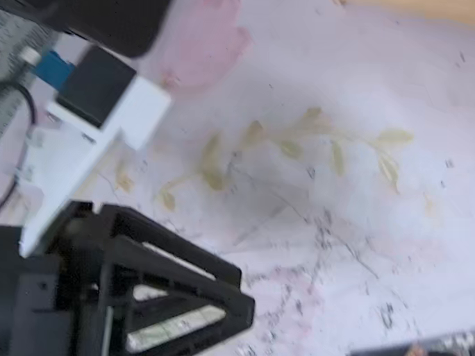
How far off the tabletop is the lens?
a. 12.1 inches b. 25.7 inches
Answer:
a.
